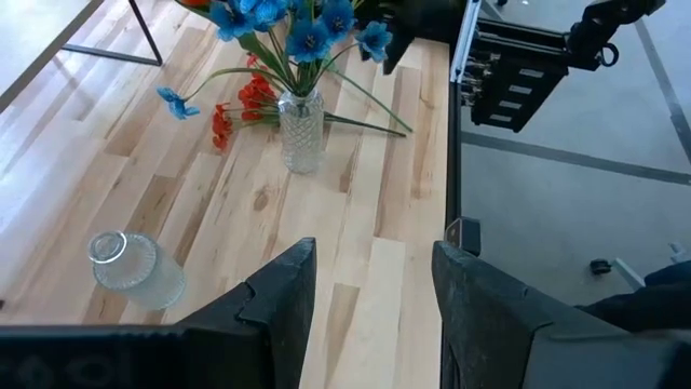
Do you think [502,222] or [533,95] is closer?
[533,95]

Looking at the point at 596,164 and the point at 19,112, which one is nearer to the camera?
the point at 19,112

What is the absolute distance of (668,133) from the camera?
1823mm

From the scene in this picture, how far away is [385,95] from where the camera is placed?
0.58 m

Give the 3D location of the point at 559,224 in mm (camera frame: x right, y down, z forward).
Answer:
(901, 113, 1475)

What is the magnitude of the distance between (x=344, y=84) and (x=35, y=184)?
459 millimetres

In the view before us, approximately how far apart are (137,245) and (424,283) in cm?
31.6

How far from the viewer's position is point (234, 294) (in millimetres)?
69

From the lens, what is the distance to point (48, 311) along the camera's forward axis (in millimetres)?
379

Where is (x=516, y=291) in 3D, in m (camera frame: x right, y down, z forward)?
(0.035, 0.019, 0.072)

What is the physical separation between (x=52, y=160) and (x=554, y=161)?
1.82 m

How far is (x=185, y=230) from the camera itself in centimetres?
44.0

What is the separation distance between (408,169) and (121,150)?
0.41 m

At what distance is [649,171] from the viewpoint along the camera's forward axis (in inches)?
66.16

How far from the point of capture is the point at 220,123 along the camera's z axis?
19.99 inches

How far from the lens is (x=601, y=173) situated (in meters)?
1.64

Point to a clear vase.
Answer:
(300, 133)

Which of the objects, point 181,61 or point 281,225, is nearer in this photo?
point 281,225
